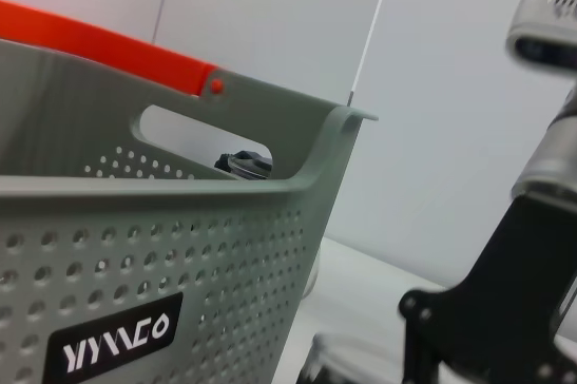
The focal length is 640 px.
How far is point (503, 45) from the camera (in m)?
0.812
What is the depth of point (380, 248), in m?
0.891
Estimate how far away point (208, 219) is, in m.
0.229
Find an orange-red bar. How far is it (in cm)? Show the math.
Location: (6, 20)
Edges: (91, 59), (100, 27)
Size in pixels = √((100 - 91)² + (59 - 27)²) = 33 px
Actual size ≈ 2.2 cm
Distance = focal length × actual size / size in pixels = 640 × 2.2 / 33 = 42.7 cm
